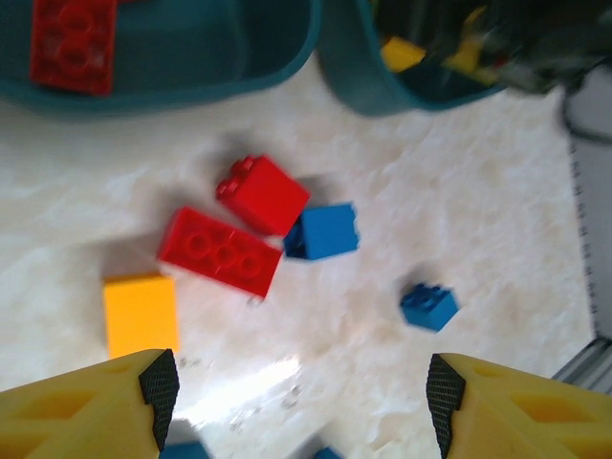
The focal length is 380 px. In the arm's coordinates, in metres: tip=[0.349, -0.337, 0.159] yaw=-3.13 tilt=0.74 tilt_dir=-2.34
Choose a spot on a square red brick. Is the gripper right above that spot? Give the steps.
Square red brick: at (263, 194)
Going straight down, the gripper lands at: (181, 308)
Error right in the image ≈ 0.043 m
Error up in the image ≈ 0.060 m
Image right, in the arm's axes = (cos(yaw), sin(yaw)) = (cos(-3.13), sin(-3.13)) = (-1.000, -0.012)
Image up, in the arm's axes = (-sin(yaw), cos(yaw)) = (0.012, -1.000)
Move = error right × image right + error up × image up = 0.043 × (-1.000, -0.012) + 0.060 × (0.012, -1.000) = (-0.042, -0.061) m
Target = tip + move = (0.349, -0.337) + (-0.042, -0.061) = (0.307, -0.398) m
Distance to move = √((-0.042)² + (-0.061)²) = 0.074 m
Lined up (within 0.02 m)? 0.074 ≥ 0.02, so no
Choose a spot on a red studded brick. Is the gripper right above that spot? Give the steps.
Red studded brick: at (71, 42)
Going straight down, the gripper lands at: (181, 308)
Error right in the image ≈ -0.052 m
Error up in the image ≈ 0.124 m
Image right, in the arm's axes = (cos(yaw), sin(yaw)) = (cos(-3.13), sin(-3.13)) = (-1.000, -0.012)
Image up, in the arm's axes = (-sin(yaw), cos(yaw)) = (0.012, -1.000)
Move = error right × image right + error up × image up = -0.052 × (-1.000, -0.012) + 0.124 × (0.012, -1.000) = (0.053, -0.123) m
Target = tip + move = (0.349, -0.337) + (0.053, -0.123) = (0.402, -0.460) m
Distance to move = √(0.053² + (-0.123)²) = 0.134 m
Lined up (within 0.02 m)? 0.134 ≥ 0.02, so no
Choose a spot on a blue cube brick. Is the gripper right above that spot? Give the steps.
Blue cube brick: at (321, 231)
Going straight down, the gripper lands at: (181, 308)
Error right in the image ≈ 0.082 m
Error up in the image ≈ 0.040 m
Image right, in the arm's axes = (cos(yaw), sin(yaw)) = (cos(-3.13), sin(-3.13)) = (-1.000, -0.012)
Image up, in the arm's axes = (-sin(yaw), cos(yaw)) = (0.012, -1.000)
Move = error right × image right + error up × image up = 0.082 × (-1.000, -0.012) + 0.040 × (0.012, -1.000) = (-0.082, -0.041) m
Target = tip + move = (0.349, -0.337) + (-0.082, -0.041) = (0.267, -0.378) m
Distance to move = √((-0.082)² + (-0.041)²) = 0.092 m
Lined up (within 0.02 m)? 0.092 ≥ 0.02, so no
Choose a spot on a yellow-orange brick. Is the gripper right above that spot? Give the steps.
Yellow-orange brick: at (142, 314)
Going straight down, the gripper lands at: (181, 308)
Error right in the image ≈ -0.019 m
Error up in the image ≈ -0.002 m
Image right, in the arm's axes = (cos(yaw), sin(yaw)) = (cos(-3.13), sin(-3.13)) = (-1.000, -0.012)
Image up, in the arm's axes = (-sin(yaw), cos(yaw)) = (0.012, -1.000)
Move = error right × image right + error up × image up = -0.019 × (-1.000, -0.012) + (-0.002) × (0.012, -1.000) = (0.019, 0.002) m
Target = tip + move = (0.349, -0.337) + (0.019, 0.002) = (0.368, -0.335) m
Distance to move = √(0.019² + 0.002²) = 0.019 m
Lined up (within 0.02 m)? 0.019 < 0.02, so yes
